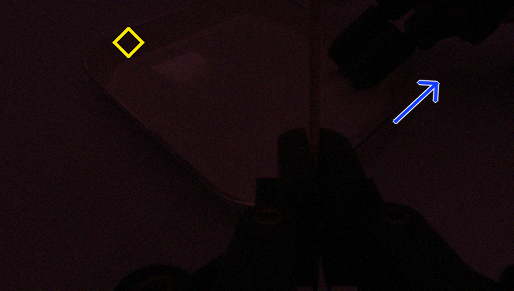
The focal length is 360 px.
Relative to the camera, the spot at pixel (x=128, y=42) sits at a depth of 21.6 cm.
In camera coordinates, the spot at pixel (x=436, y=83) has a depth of 24.0 cm.
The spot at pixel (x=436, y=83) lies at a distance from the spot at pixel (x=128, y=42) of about 20.2 cm.
